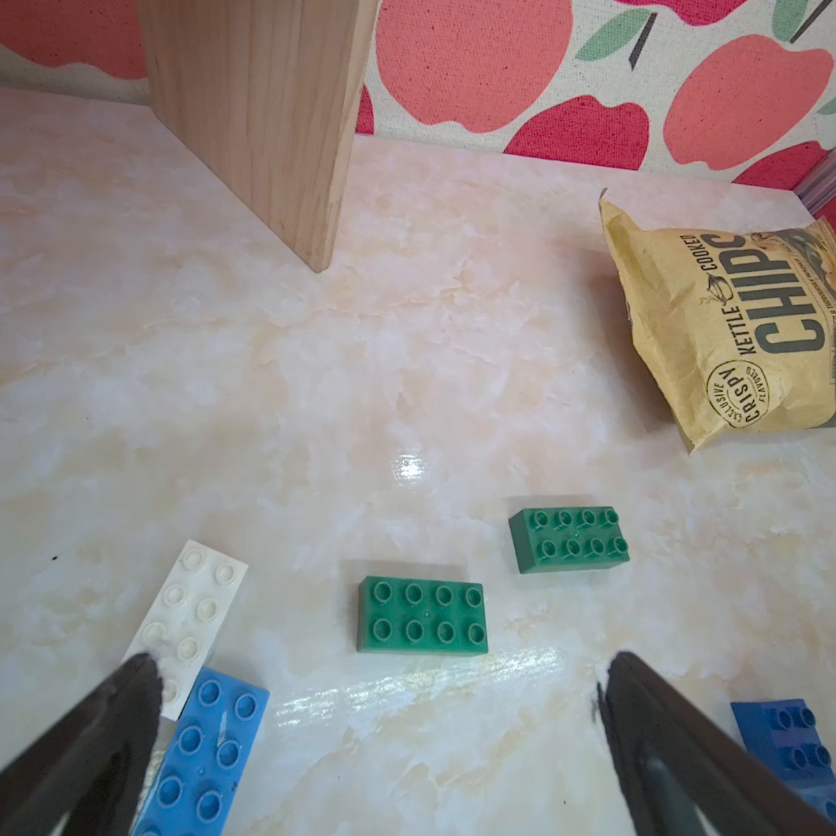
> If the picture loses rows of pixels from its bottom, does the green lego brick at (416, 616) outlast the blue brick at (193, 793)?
yes
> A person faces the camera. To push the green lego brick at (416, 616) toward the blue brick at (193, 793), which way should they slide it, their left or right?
right
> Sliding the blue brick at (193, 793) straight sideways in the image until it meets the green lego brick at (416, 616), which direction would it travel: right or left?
right
